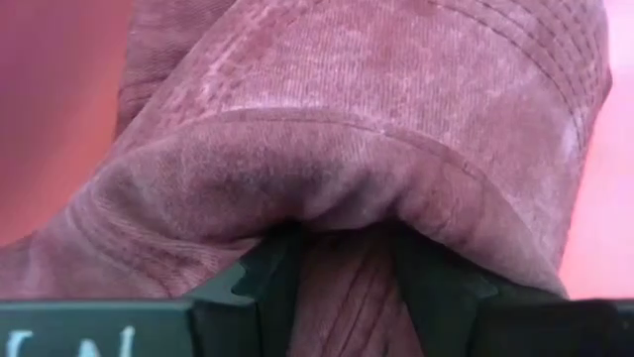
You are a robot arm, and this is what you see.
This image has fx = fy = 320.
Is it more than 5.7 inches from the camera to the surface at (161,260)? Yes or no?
no

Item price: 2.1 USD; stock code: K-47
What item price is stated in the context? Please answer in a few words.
2.1 USD.

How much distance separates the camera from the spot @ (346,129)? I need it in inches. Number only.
2.9

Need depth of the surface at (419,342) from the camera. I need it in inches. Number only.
3.5

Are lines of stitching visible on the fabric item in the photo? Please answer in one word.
Yes.

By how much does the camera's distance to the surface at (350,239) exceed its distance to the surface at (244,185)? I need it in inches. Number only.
0.8

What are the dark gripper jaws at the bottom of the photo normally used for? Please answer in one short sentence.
They are normally used for grasping and holding objects.

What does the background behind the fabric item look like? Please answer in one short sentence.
The background is a plain, blurry expanse of pink to orange-red.

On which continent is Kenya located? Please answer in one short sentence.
Kenya is located in Africa.

